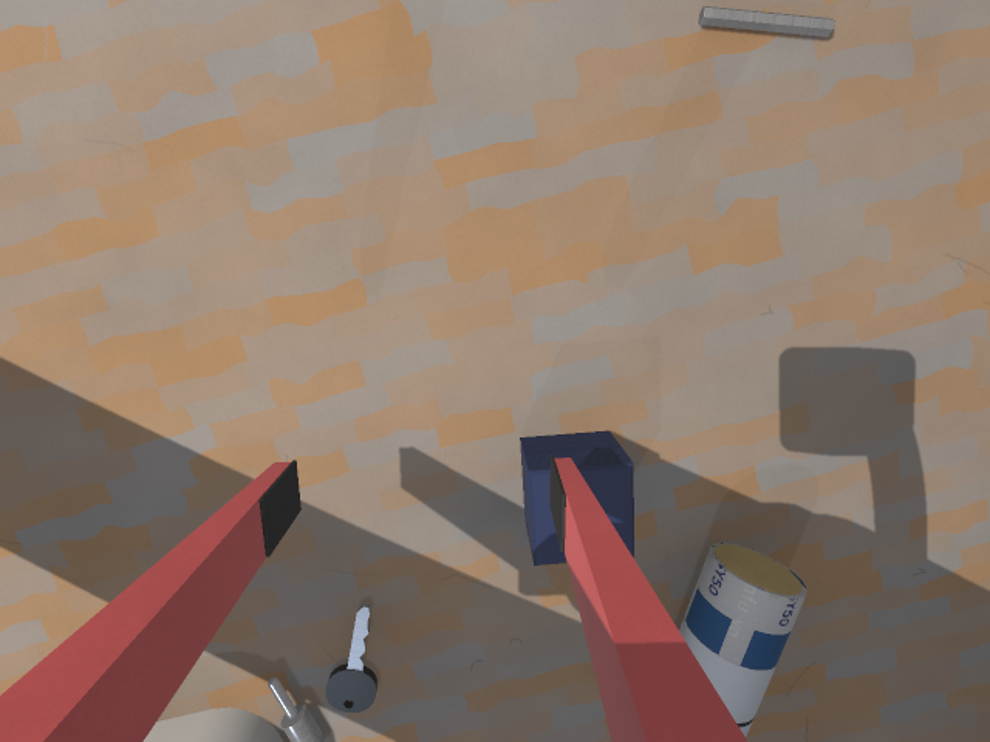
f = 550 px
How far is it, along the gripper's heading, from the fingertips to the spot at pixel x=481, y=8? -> Approximately 5.1 centimeters.
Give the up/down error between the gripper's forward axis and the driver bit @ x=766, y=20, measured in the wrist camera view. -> The driver bit @ x=766, y=20 is 13.0 centimeters up.
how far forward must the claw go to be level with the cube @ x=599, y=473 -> That'd be 1.7 centimeters.
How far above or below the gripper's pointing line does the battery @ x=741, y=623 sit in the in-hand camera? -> The battery @ x=741, y=623 is 6.1 centimeters down.
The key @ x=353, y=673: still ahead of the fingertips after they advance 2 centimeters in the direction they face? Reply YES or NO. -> YES.
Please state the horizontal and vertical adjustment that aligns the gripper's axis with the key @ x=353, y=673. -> You'd go 3.5 centimeters left and 10.0 centimeters down.
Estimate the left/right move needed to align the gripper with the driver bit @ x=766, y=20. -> That's 10.3 centimeters right.
